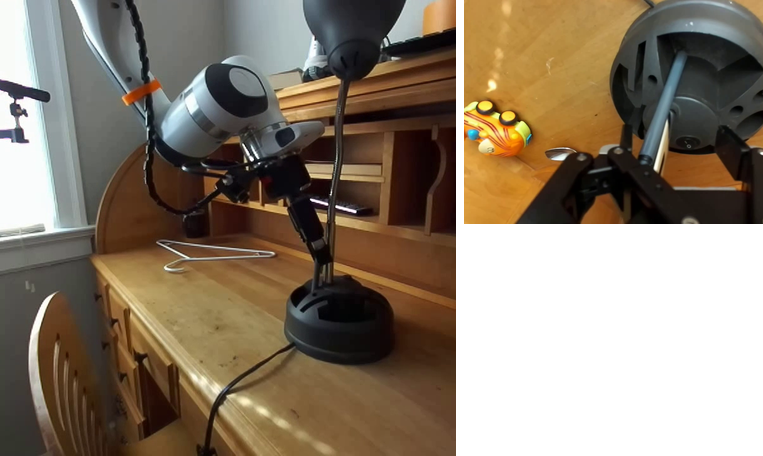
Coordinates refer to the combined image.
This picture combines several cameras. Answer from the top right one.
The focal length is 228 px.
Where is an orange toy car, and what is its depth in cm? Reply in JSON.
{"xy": [493, 133], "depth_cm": 39.1}
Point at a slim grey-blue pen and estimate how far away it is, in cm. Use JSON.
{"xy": [664, 104], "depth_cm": 16.8}
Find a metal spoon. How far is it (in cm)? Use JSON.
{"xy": [559, 153], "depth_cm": 45.1}
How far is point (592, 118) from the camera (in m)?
0.372
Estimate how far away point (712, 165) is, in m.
0.370
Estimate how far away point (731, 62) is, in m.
0.210
